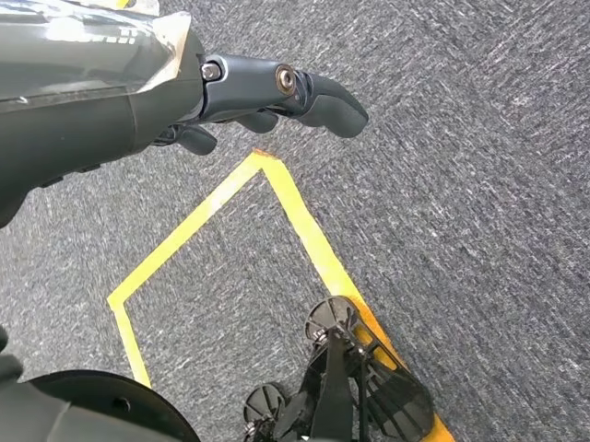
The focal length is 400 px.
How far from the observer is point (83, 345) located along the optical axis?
66.9 cm

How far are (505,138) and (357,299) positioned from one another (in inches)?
8.95

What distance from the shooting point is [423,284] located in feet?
1.424

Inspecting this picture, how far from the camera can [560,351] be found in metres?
0.375

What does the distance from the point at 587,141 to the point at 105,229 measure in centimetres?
67.5

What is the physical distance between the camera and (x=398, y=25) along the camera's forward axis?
0.480 meters

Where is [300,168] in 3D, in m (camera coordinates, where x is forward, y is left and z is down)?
(0.518, -0.006, -0.067)

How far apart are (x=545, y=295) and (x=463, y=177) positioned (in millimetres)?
135

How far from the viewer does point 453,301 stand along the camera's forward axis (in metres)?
0.419

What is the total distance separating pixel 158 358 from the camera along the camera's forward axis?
58.9 cm

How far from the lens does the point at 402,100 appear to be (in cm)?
46.8

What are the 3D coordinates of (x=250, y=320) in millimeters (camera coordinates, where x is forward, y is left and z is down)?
(524, 60, 132)

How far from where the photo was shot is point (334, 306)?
1.510ft

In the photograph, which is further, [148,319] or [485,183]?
[148,319]

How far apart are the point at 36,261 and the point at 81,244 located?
0.149 m

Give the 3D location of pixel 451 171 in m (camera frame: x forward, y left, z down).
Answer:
(0.435, -0.164, -0.052)

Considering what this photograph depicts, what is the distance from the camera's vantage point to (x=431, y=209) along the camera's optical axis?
43.9 cm

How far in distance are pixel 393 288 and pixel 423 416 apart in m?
0.129

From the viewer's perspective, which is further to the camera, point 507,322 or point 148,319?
point 148,319

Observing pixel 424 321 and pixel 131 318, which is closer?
pixel 424 321

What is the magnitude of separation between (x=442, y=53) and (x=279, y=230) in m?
0.277
